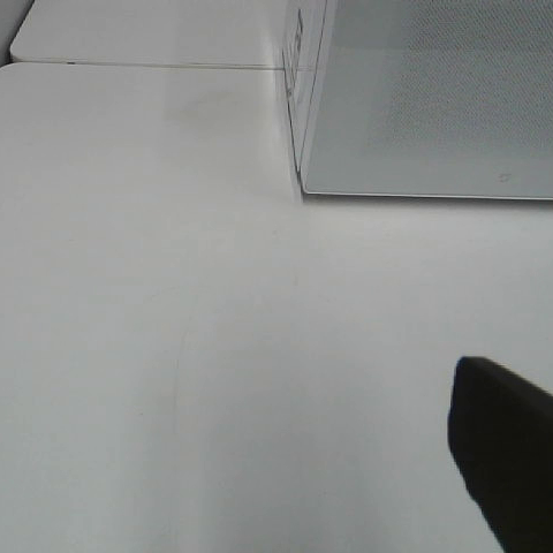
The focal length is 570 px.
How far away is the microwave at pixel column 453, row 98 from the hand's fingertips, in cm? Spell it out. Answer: Forty-one centimetres.
